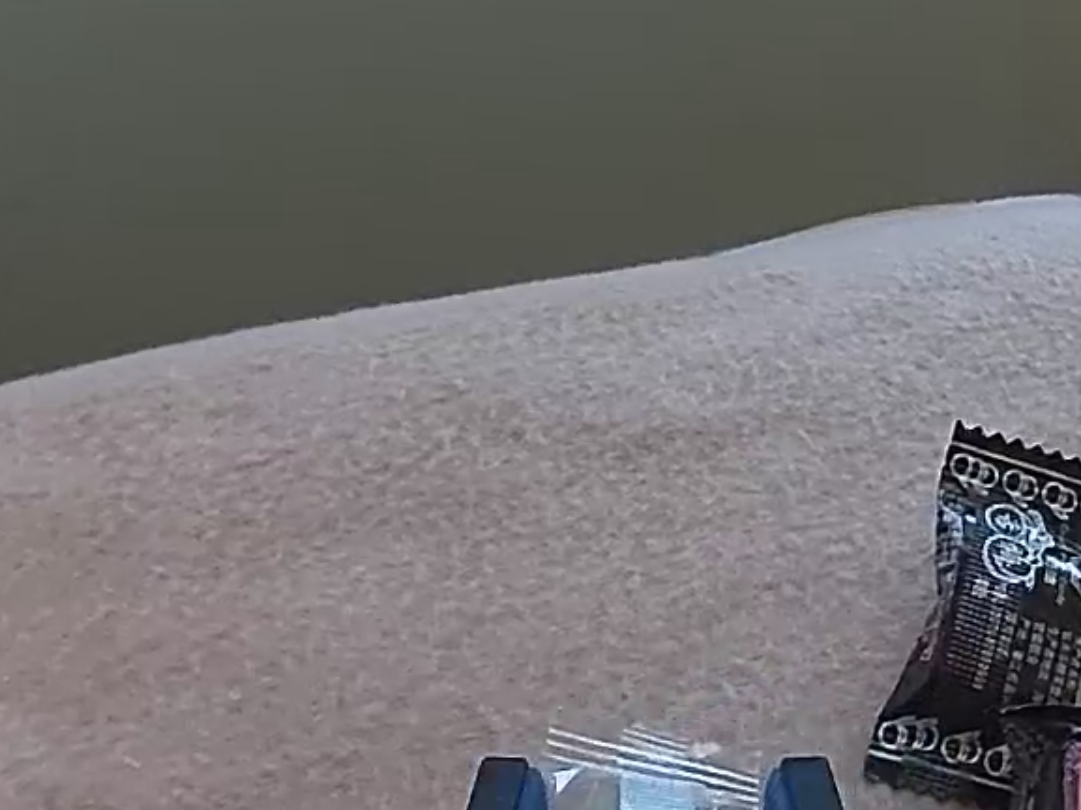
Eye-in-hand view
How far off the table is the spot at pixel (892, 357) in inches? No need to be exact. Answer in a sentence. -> It's 0 inches up.
